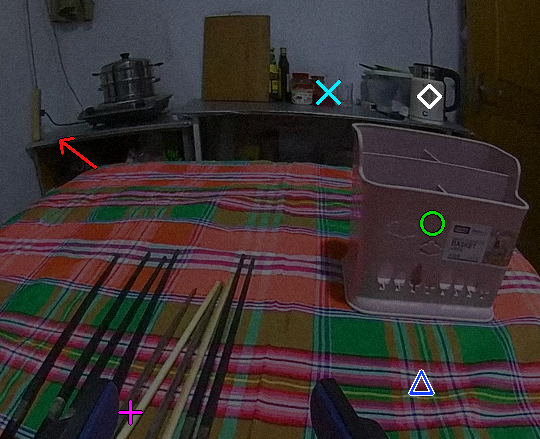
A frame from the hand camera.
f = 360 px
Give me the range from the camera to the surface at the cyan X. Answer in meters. About 1.65 m.
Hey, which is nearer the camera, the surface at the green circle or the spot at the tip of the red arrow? The surface at the green circle.
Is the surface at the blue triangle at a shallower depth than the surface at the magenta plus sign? No.
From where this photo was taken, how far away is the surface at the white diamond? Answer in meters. About 1.25 m.
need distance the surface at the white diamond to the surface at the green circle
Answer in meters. About 1.22 m.
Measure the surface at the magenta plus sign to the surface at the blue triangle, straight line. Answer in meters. About 0.20 m.
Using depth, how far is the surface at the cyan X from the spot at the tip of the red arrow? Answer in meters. About 1.20 m.
